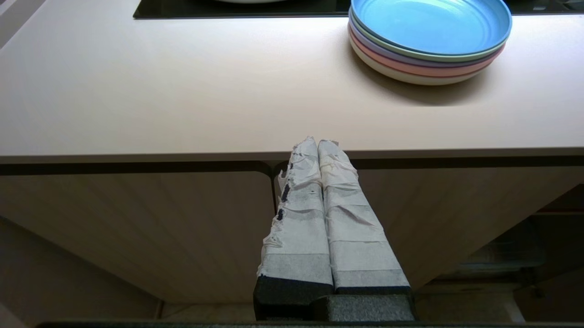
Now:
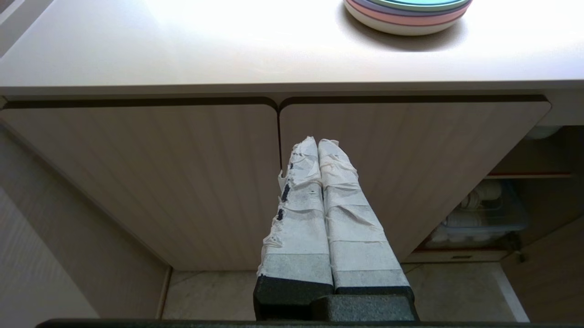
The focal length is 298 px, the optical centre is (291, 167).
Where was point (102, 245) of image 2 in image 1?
[83, 293]
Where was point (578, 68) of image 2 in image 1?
out of view
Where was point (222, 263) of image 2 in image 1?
[217, 297]
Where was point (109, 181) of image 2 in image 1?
[84, 235]
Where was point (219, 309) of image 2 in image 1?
out of view
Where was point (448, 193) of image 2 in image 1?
[463, 243]
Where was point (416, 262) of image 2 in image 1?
[424, 293]
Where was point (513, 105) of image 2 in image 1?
[549, 169]
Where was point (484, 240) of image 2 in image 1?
[496, 273]
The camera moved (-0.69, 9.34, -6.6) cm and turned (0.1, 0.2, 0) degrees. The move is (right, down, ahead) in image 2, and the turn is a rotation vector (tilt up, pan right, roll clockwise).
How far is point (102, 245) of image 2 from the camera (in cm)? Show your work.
Same point in image 1: (83, 293)
Lens distortion: small
With the camera's turn undone = (83, 293) rotated by (-0.1, -0.2, 0) degrees = (81, 294)
Parallax in y = 294 − 245 = 49 px
Pixels from centre = 294 − 167 = 127 px
Depth = (focal length × move down − pixels from centre × move ahead) / parallax = (298 × 9.34 − 127 × (-6.6)) / 49 = (2783.32 − (-838.2)) / 49 = 3621.52 / 49 = 73.9 cm
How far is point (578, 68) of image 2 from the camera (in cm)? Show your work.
Same point in image 1: out of view, so can't triangulate
Depth ≈ 41.2 cm
